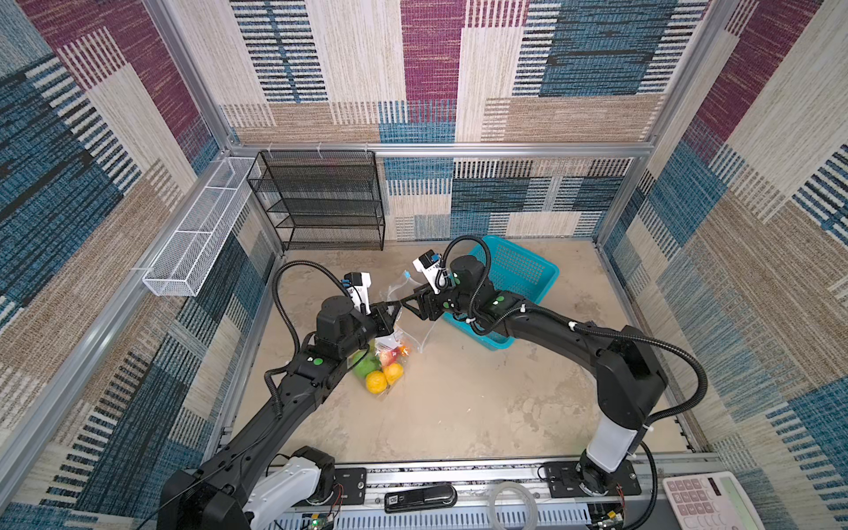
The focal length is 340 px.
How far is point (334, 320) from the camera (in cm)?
56.4
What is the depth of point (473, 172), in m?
1.05
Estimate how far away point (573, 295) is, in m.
1.09
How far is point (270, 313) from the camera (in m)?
1.06
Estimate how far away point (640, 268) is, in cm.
104.9
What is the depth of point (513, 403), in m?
0.87
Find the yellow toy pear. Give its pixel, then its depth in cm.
(376, 380), 85.2 cm
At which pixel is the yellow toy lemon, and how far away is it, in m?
(394, 372), 0.877 m
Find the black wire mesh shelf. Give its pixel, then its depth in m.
(315, 200), 1.122 m
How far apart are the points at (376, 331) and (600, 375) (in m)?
0.41
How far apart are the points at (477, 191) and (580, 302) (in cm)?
48.5
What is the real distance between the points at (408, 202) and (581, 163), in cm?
55.6
